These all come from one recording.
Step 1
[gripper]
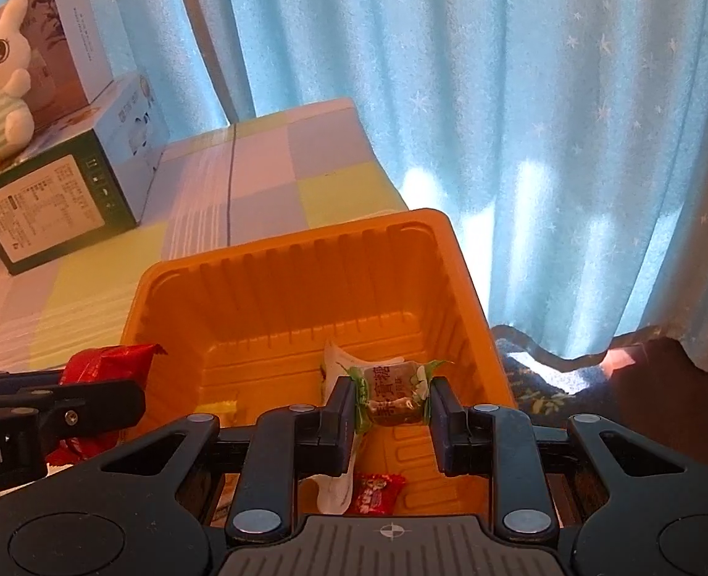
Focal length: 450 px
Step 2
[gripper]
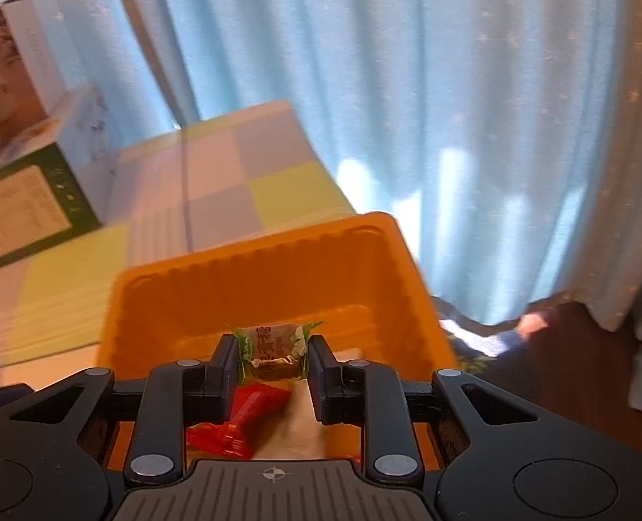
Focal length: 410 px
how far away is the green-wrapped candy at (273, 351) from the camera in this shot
136 millimetres.
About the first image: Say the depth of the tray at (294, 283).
314 millimetres.
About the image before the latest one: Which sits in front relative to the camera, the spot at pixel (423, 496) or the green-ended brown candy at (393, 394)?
The green-ended brown candy at (393, 394).
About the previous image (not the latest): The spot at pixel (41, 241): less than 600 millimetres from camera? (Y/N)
Y.
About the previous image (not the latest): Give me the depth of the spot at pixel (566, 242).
831 millimetres.
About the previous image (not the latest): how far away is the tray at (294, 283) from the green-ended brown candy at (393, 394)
188 millimetres.
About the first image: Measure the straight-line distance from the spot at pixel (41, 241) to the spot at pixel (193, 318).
298 millimetres.
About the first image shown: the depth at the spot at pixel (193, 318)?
322 millimetres.
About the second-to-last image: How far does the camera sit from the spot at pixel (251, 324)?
327 millimetres.
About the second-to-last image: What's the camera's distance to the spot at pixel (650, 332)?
1037 millimetres.
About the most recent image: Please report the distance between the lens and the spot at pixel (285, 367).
134 millimetres.
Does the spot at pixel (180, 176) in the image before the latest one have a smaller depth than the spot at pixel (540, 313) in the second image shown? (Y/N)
Y.
